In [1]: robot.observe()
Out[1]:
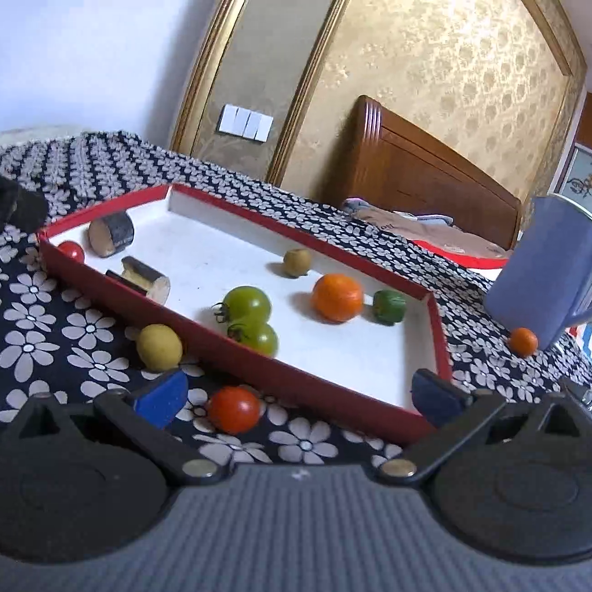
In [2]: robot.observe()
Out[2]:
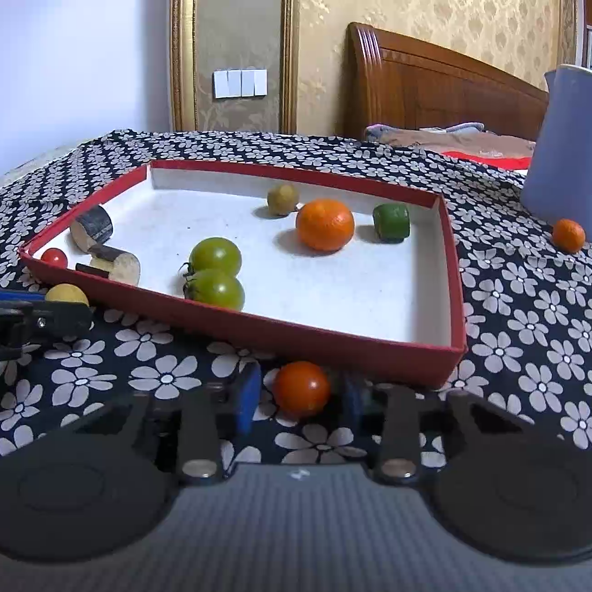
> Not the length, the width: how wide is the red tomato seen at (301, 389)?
2.7 cm
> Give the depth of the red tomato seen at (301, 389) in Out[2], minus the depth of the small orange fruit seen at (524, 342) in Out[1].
-23.5 cm
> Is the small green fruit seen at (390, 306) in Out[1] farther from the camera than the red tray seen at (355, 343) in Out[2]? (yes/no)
yes
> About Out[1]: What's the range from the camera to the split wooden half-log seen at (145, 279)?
20.3 cm
